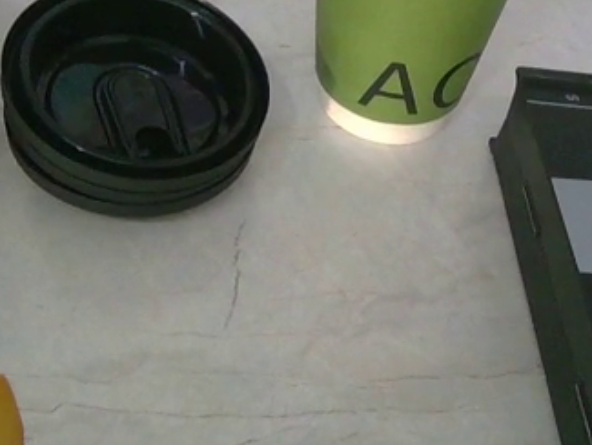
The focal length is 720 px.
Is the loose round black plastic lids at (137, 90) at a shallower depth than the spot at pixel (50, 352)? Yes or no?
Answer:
no
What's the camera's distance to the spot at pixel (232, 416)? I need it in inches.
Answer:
8.8
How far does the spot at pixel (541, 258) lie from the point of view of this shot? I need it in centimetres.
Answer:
24.4
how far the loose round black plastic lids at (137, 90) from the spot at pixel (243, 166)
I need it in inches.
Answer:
1.9
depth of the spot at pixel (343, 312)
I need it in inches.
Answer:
9.8
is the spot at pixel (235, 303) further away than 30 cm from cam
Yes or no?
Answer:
no
